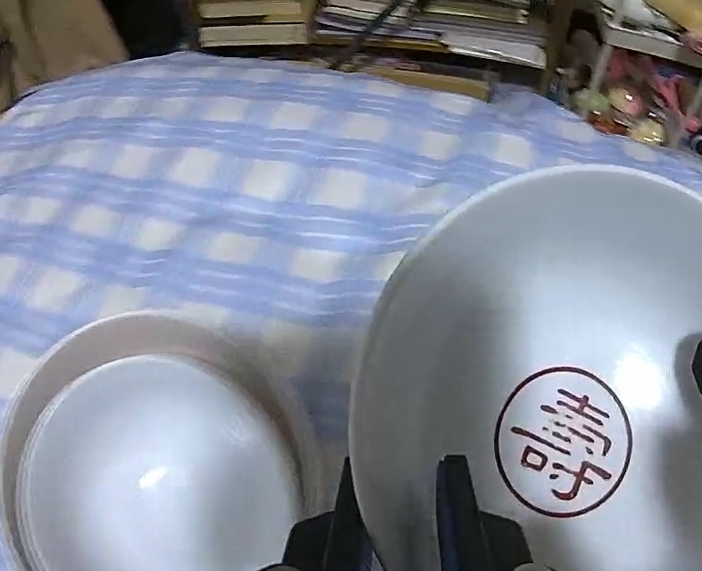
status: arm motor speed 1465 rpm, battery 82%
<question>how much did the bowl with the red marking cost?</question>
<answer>can't tell from a photo</answer>
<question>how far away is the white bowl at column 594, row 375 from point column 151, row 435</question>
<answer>Around 16.5 cm.</answer>
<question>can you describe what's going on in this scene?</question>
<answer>a dark gripper is at the rim of a white bowl with a red circled character inside it, above a blue and white checked cloth. to the left, there's another white bowl sitting inside a slightly bigger one. behind the cloth are stacks of books or papers and some colorful clutter.</answer>
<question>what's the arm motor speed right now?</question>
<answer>1465 rpm</answer>
